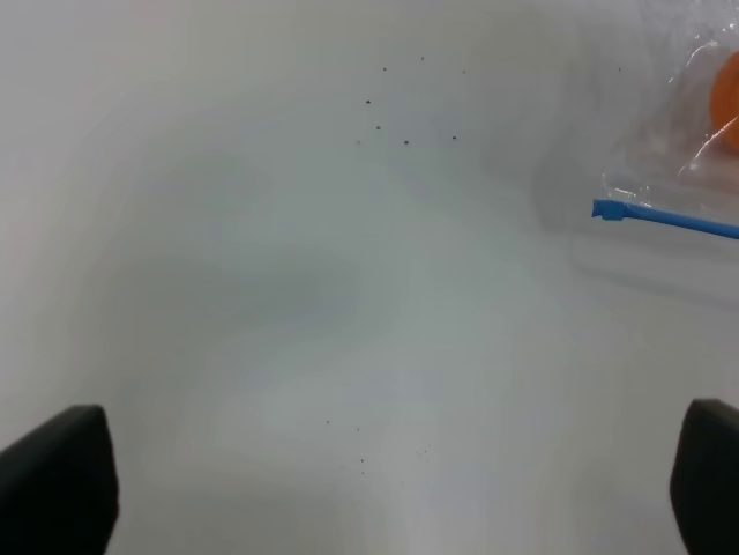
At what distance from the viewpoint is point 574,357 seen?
35.2cm

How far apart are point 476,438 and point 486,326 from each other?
0.059 m

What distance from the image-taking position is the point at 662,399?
340 millimetres

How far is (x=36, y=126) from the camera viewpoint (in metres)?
0.436

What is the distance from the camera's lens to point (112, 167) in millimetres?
418

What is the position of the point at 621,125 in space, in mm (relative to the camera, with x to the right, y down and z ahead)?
(153, -90, 428)

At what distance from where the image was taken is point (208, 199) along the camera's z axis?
1.328ft

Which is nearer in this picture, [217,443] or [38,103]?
[217,443]

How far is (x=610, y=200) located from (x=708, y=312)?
80mm

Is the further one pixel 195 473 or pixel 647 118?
pixel 647 118

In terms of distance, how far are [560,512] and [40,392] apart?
0.252m

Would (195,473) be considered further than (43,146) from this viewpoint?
No

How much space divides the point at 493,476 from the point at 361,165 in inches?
7.55

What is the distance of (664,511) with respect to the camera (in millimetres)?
315

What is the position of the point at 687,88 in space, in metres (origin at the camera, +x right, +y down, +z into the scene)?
(0.199, -0.115, 0.442)

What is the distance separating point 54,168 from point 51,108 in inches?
1.97

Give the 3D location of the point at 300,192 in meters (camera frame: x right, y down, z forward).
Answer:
(-0.039, -0.047, 0.406)

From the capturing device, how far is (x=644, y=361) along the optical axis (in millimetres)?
350

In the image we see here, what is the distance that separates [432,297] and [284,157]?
127 millimetres

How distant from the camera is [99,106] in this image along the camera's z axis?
443 millimetres

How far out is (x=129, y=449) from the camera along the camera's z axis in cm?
33.2
